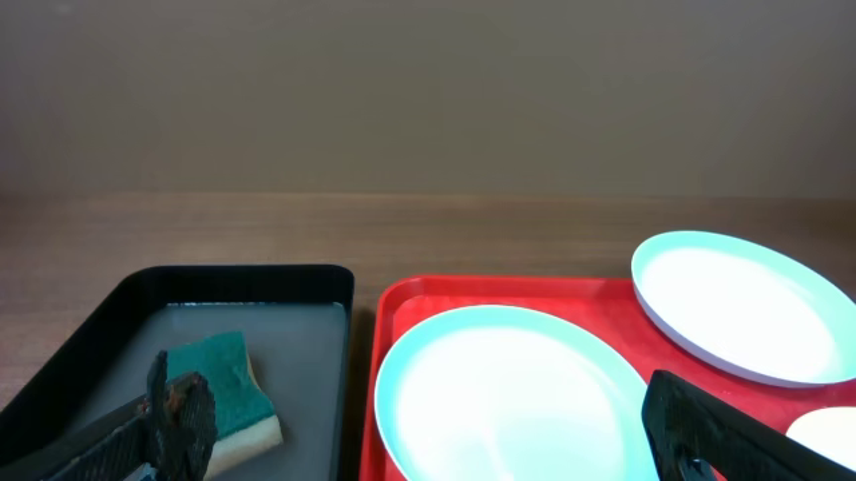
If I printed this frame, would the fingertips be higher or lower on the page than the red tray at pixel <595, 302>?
The fingertips are lower in the frame.
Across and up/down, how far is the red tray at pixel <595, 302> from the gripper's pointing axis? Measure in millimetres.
The gripper should go 156 mm to the right and 158 mm down.
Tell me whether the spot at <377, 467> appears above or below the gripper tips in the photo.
The spot at <377, 467> appears below the gripper tips in the photo.
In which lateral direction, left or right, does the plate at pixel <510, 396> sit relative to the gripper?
I'd say right.
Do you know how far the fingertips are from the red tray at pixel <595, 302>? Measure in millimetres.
Approximately 350 mm.
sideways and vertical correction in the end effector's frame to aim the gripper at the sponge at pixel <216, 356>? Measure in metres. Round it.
The in-plane displacement from the gripper axis to the sponge at pixel <216, 356> amounts to 0.14 m to the left and 0.12 m down.
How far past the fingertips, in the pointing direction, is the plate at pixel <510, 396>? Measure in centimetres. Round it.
Close to 16 cm.
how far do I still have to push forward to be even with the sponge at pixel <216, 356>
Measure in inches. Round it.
The sponge at pixel <216, 356>: 6 in.
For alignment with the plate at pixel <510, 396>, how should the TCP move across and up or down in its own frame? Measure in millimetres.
To line the gripper up with the plate at pixel <510, 396> in its own frame, it should move 58 mm to the right and 161 mm down.
